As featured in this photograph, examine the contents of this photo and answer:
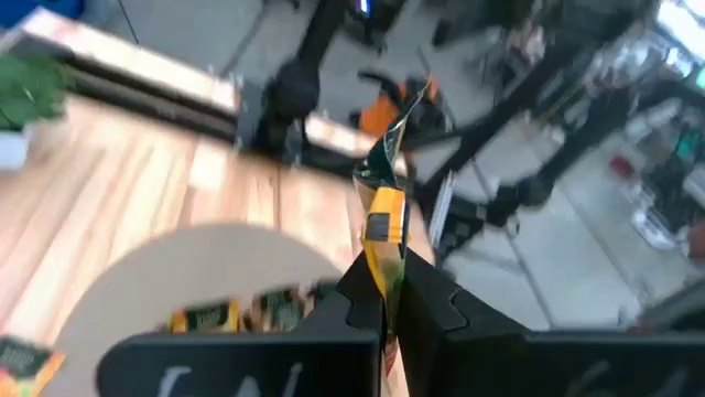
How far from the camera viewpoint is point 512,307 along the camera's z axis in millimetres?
2233

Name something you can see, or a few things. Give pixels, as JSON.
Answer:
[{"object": "yellow-and-dark tea sachet", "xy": [383, 204]}]

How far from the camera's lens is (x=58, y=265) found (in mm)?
375

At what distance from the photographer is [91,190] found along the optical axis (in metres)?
0.445

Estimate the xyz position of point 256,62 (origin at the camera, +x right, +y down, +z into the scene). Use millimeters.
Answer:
(-708, -994, 2535)

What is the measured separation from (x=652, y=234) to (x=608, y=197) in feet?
2.130

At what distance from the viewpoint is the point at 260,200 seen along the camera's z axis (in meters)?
0.581

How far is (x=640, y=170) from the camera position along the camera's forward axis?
4.413 metres

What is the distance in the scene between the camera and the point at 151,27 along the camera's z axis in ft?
7.013

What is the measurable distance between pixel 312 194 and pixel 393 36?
4379mm

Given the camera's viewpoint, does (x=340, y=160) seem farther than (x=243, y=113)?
Yes

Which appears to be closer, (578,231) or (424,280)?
(424,280)

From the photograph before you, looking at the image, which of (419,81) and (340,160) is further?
(419,81)

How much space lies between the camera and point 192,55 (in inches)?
85.80

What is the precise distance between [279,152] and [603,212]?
4.634 meters

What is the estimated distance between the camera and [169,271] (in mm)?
430

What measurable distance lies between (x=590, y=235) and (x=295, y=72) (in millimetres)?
4122

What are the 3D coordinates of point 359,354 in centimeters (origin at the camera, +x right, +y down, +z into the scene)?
(0.0, 1.5, 3.4)
